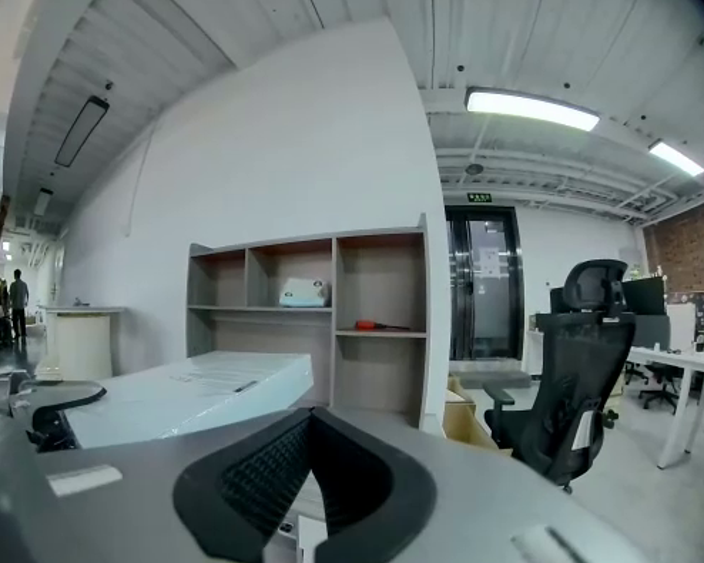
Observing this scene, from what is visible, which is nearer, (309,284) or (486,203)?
(309,284)

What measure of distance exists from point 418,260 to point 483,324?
311.3 centimetres

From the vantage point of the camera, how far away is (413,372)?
644mm

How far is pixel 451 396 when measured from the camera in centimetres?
128.3

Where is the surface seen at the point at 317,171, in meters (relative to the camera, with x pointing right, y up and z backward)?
(-0.124, 0.428, -0.792)

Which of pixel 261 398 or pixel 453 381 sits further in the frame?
pixel 453 381

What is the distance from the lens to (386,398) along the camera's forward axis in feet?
2.12

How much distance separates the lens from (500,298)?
10.256 ft

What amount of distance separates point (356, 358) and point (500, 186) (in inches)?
140.88

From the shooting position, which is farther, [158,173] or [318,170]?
[158,173]

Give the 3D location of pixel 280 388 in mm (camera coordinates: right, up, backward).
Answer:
(-94, -143, -255)

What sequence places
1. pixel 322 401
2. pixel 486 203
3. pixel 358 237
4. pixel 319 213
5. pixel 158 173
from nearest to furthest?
1. pixel 358 237
2. pixel 322 401
3. pixel 319 213
4. pixel 158 173
5. pixel 486 203

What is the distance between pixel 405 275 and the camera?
0.69m

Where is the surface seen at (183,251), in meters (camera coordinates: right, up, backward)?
(-0.843, 0.174, -0.892)

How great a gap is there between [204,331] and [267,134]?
945 mm

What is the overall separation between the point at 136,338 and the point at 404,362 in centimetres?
152.3

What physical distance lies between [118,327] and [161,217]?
0.87m

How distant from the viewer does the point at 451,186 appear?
9.727 feet

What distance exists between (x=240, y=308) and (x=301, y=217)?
1.309 ft

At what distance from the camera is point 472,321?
314.3 cm

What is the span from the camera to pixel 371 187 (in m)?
0.74

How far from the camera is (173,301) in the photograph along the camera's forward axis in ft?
2.85

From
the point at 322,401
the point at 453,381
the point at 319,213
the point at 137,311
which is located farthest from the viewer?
the point at 453,381
